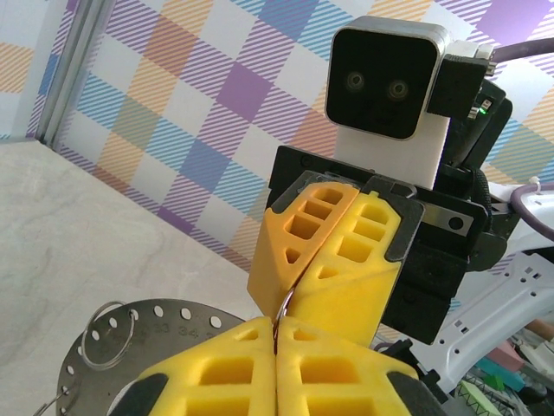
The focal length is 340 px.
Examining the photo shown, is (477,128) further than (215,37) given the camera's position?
No

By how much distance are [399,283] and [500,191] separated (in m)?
0.210

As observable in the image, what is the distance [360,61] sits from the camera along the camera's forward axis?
0.441 feet

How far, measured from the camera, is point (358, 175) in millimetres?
158

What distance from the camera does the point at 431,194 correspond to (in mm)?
157

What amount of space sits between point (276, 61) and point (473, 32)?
1.169 ft

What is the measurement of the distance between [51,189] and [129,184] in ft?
0.667

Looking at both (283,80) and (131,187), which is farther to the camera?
(131,187)

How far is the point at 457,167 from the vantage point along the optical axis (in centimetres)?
22.9

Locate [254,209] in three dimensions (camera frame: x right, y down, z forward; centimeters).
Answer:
(-3.9, 0.0, 74.4)

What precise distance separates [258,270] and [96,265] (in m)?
0.444

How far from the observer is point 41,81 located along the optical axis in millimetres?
674

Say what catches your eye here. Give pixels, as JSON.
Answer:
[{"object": "keyring", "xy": [132, 330]}, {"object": "small split ring", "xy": [108, 334]}]

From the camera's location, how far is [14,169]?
56.7cm

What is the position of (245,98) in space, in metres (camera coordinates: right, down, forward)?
(-0.054, -0.225, 0.690)

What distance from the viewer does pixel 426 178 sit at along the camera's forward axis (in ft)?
0.527

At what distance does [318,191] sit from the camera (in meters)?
0.135

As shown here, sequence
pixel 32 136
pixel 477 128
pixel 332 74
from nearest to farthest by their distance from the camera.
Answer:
pixel 332 74 → pixel 477 128 → pixel 32 136
